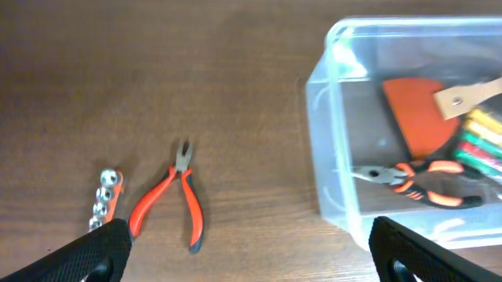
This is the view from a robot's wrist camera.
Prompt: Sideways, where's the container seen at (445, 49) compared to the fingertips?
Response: Estimate: 20 cm to the right.

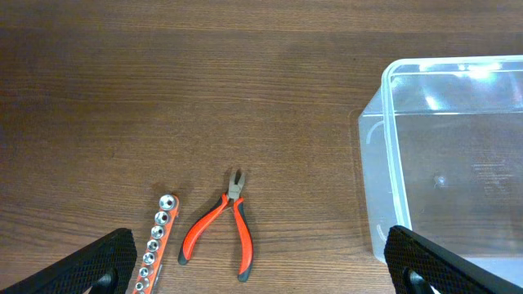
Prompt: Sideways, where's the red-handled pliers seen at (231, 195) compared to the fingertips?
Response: Estimate: 3 cm to the left.

